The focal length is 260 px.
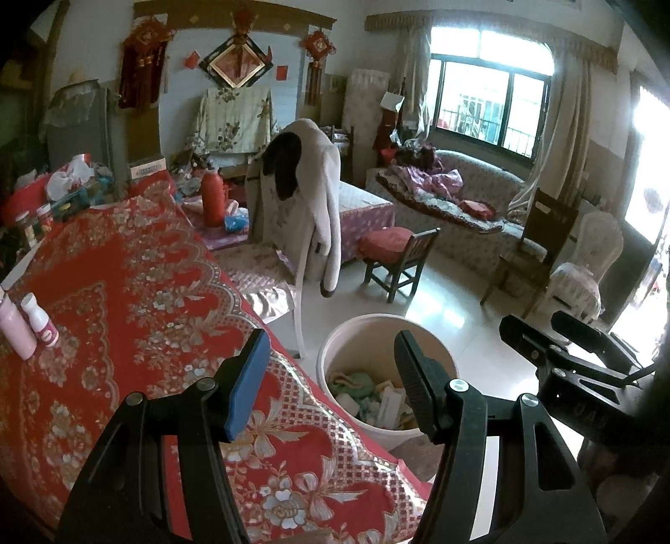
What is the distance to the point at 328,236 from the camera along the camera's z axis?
833 millimetres

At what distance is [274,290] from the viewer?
3.086 feet

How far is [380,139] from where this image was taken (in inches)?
118.99

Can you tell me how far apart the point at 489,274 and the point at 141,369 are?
7.604 feet

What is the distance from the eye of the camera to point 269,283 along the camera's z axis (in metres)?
0.96

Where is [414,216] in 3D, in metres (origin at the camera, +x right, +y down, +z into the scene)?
(0.800, -0.545, 2.354)

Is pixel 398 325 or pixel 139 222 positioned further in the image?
pixel 139 222

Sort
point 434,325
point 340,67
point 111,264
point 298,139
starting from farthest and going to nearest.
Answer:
point 340,67, point 434,325, point 298,139, point 111,264

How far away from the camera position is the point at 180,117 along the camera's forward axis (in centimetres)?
199.0

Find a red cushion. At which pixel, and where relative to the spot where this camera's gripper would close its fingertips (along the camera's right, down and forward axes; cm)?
[398,251], offset (38.6, -16.1, 132.3)

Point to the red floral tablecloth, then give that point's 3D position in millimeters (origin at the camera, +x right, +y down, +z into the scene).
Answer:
[126, 272], at (-490, -2, 473)

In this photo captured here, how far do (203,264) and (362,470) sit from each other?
0.50 metres

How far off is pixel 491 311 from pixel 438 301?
1.490 ft

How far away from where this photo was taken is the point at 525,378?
45.23 inches

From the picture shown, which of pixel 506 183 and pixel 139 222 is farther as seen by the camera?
pixel 506 183

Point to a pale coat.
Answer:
(302, 188)

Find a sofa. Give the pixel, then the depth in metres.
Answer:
(464,193), 2.480 metres

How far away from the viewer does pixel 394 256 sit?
1464 millimetres

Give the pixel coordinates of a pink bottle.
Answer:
(15, 327)

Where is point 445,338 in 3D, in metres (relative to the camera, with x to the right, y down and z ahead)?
(0.691, 0.395, 1.426)

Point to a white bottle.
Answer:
(40, 320)

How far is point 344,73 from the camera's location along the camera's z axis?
288.8 centimetres

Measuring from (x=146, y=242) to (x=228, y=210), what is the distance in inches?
31.55
